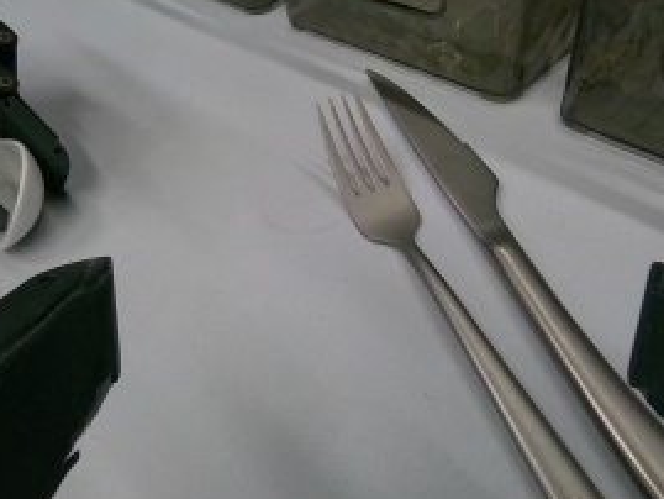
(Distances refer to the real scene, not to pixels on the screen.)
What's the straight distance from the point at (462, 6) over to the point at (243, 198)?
11.8 cm.
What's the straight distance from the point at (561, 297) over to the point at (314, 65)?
17.3 cm.
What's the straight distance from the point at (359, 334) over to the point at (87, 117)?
20.1 cm.
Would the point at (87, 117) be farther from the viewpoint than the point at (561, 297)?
Yes.
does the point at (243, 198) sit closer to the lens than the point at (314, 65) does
Yes.
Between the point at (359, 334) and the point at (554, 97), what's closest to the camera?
The point at (359, 334).
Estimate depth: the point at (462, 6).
21.5 cm.
